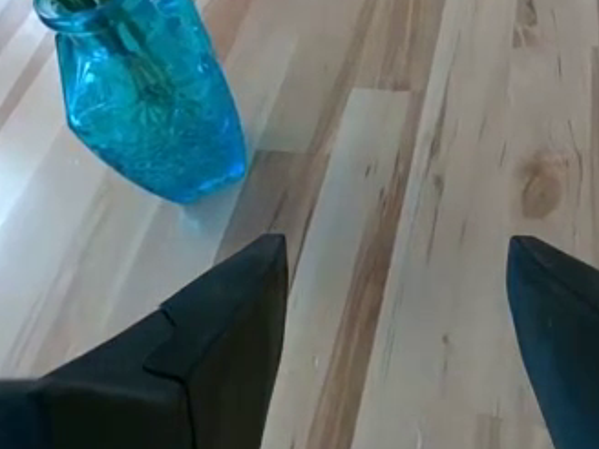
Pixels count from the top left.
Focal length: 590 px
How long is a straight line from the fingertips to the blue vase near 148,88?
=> 178 millimeters
